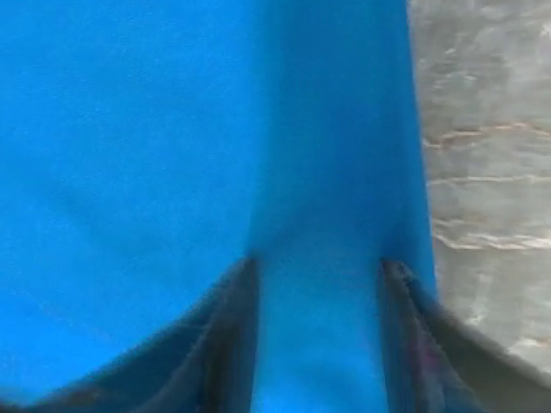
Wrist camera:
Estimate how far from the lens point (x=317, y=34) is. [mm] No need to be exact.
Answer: 129 millimetres
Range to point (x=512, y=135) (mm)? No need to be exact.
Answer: 146 millimetres
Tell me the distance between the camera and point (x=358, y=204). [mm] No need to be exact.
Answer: 149 millimetres
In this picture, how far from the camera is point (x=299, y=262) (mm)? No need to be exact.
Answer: 158 millimetres
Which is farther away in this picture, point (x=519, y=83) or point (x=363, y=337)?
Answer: Point (x=363, y=337)
